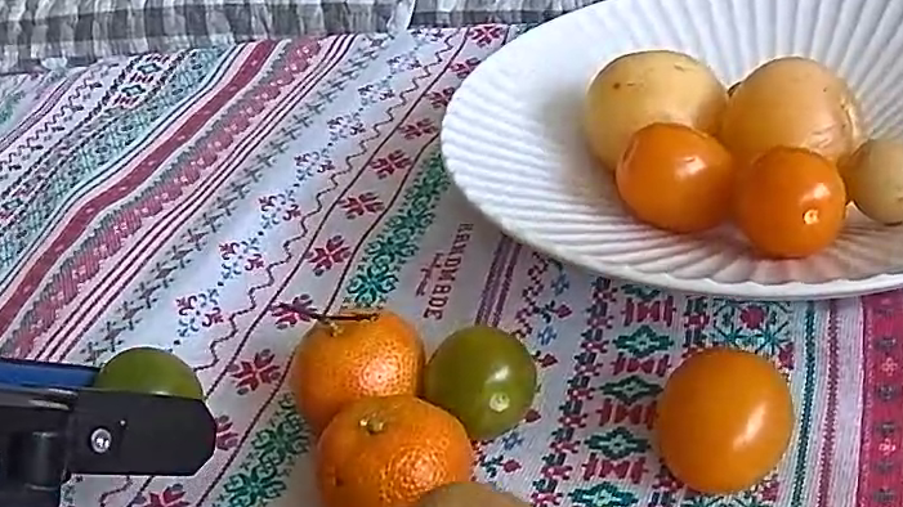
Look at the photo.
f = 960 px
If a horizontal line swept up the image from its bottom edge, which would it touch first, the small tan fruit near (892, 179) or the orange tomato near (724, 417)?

the orange tomato

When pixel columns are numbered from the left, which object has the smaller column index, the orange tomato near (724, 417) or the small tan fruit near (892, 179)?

the orange tomato

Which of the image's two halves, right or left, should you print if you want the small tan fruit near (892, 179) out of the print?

left

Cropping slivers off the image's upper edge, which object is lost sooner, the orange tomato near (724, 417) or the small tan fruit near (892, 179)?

the small tan fruit

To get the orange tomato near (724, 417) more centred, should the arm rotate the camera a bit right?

yes

